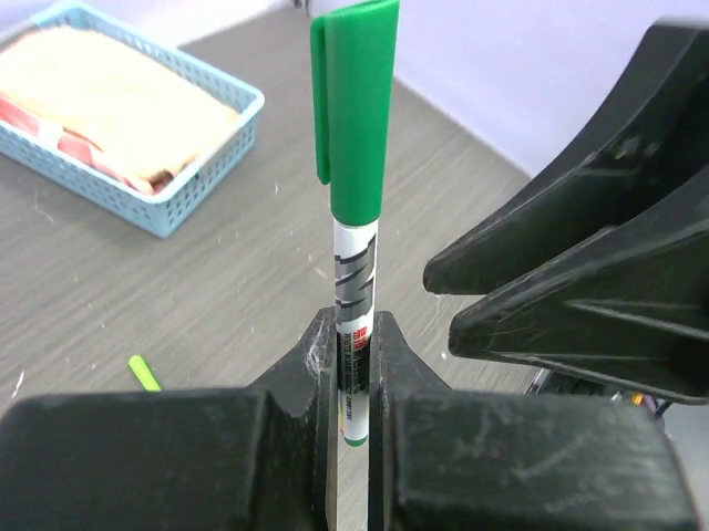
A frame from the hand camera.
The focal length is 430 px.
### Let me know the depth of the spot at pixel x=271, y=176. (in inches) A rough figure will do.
23

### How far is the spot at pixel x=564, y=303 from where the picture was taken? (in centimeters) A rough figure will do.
12

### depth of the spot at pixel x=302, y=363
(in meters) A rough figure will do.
0.10

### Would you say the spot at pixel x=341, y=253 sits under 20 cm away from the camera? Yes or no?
Yes

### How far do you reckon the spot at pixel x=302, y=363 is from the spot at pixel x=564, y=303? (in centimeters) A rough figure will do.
8

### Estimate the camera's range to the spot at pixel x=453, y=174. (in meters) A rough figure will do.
0.65

